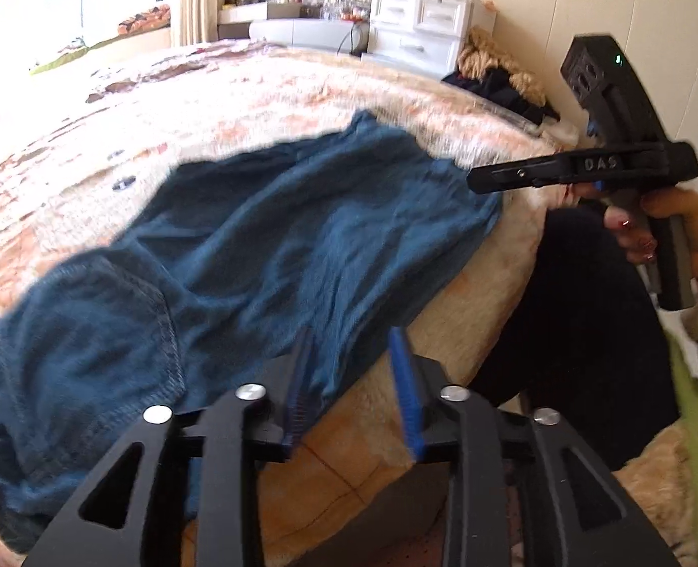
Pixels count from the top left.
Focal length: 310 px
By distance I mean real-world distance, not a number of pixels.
| dist the spot at (222, 184) to the spot at (355, 258) | 14 centimeters. |
| the spot at (345, 487) depth value | 14 centimeters. |
| camera range to the spot at (355, 258) | 19 centimeters. |
| estimated depth of the spot at (290, 56) | 76 centimeters. |
| further back: the spot at (316, 16) or the spot at (301, 184) | The spot at (316, 16). |
| the spot at (222, 184) vs the spot at (122, 236) closest | The spot at (122, 236). |
